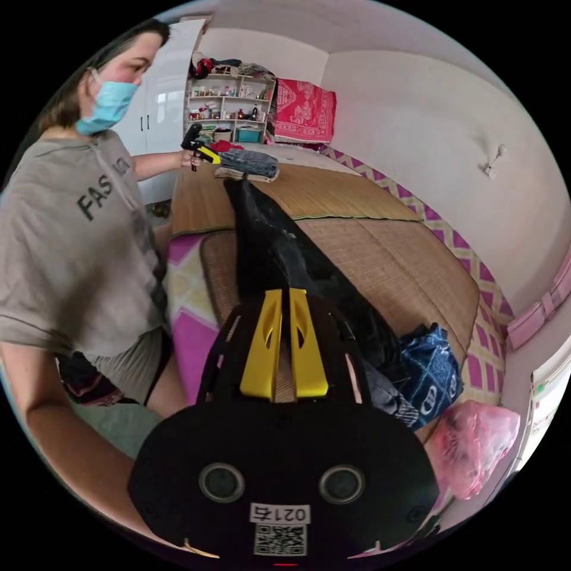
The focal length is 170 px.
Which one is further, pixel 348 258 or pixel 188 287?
pixel 348 258

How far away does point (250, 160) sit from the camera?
3.234 feet

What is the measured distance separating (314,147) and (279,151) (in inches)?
39.03

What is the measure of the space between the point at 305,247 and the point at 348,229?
0.37 m

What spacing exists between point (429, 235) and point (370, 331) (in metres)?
1.63

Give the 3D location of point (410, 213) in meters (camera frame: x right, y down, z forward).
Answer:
(1.383, -0.879, 1.513)

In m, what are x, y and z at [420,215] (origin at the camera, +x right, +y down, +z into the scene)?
(1.611, -0.923, 1.574)

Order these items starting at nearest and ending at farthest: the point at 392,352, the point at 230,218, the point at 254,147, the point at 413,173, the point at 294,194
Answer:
the point at 392,352, the point at 230,218, the point at 294,194, the point at 413,173, the point at 254,147

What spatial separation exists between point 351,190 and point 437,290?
1174mm

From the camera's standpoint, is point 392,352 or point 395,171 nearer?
point 392,352

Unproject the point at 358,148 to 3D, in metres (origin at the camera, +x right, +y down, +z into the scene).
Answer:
(1.101, -2.214, 1.947)

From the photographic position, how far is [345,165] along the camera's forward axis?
2.27 metres

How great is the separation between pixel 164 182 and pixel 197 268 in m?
2.80

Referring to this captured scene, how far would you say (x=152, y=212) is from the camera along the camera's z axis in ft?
6.85

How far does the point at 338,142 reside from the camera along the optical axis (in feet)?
7.17

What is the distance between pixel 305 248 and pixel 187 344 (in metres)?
0.55

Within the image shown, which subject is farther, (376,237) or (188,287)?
(376,237)

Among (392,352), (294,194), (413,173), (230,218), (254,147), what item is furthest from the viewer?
(254,147)

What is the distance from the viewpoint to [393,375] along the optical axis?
1.279ft

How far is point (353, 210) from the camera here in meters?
1.07

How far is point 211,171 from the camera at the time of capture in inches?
41.16

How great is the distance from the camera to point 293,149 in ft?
7.46

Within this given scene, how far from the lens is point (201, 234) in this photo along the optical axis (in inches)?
24.51
